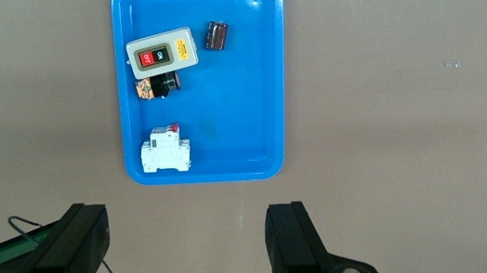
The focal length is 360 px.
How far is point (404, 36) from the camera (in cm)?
59.9
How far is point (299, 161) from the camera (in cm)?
63.9
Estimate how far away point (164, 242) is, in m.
0.664
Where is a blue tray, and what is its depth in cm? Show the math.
Pixel: (227, 108)
Edge pixels: (118, 84), (283, 76)
Size in the image = √((283 - 118)² + (84 - 76)²) = 165 px
Real size ≈ 26.4 cm
Distance from the camera = focal length × real size / size in the image = 360 × 26.4 / 165 = 57.6 cm
